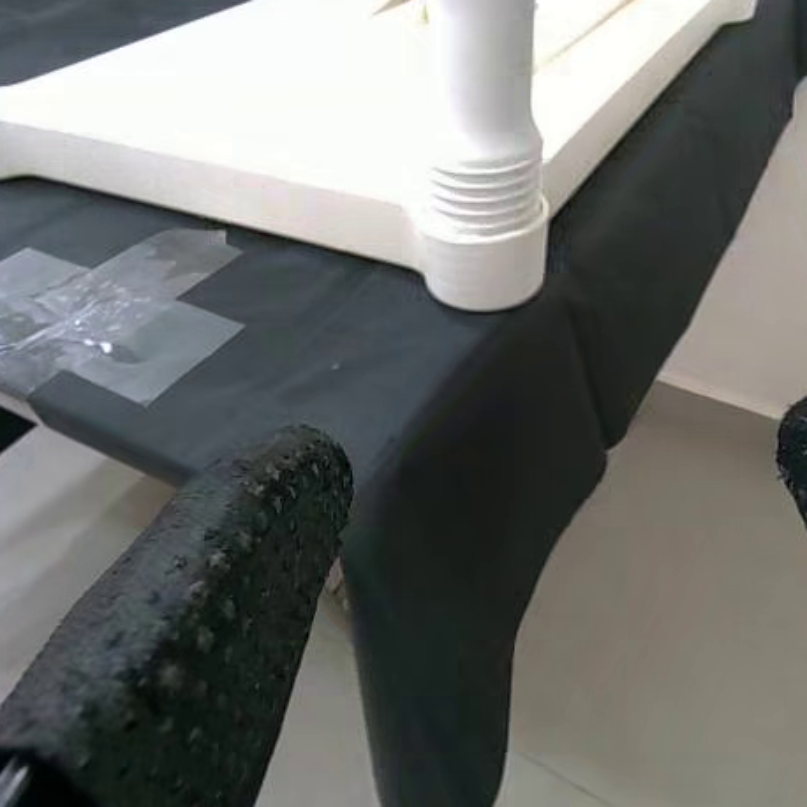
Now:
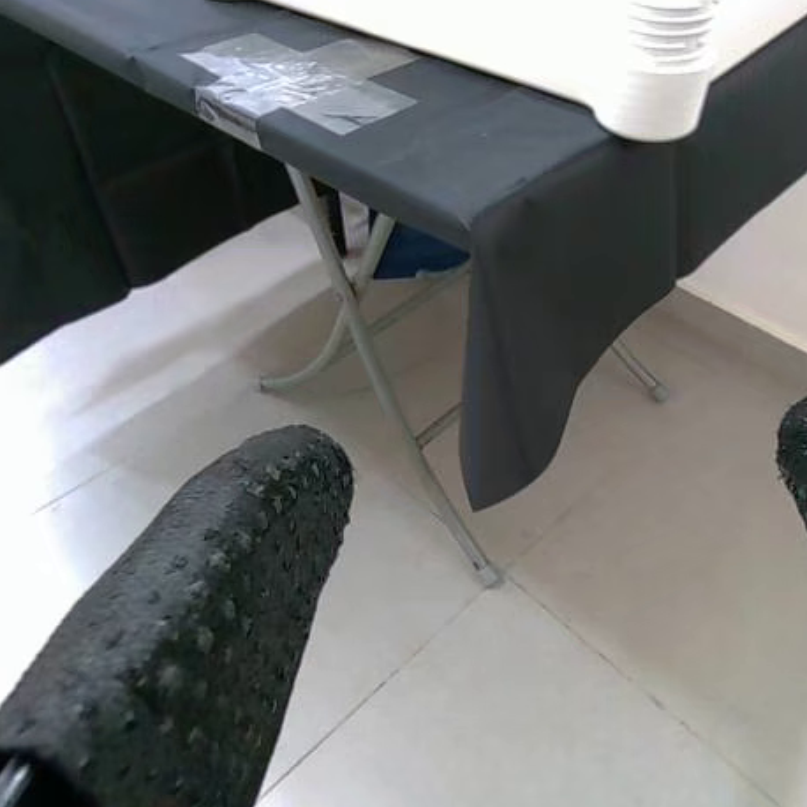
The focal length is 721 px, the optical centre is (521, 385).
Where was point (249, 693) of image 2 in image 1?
on the gripper
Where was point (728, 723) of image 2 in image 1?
out of view
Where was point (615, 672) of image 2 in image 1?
[595, 803]
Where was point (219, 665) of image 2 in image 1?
on the gripper
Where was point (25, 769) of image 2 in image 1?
on the gripper
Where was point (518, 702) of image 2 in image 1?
out of view
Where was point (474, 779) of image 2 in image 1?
out of view
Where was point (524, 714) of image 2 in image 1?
out of view
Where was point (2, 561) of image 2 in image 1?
out of view
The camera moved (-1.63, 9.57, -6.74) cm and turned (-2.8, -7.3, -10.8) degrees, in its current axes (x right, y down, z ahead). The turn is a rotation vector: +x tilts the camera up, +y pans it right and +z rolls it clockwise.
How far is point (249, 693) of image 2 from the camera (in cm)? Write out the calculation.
Match in image 1: it moves with the camera, so can't triangulate
Depth by eye ≈ 7.0 cm
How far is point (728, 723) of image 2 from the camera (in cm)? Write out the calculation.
Match in image 1: out of view, so can't triangulate
Depth by eye ≈ 85.0 cm
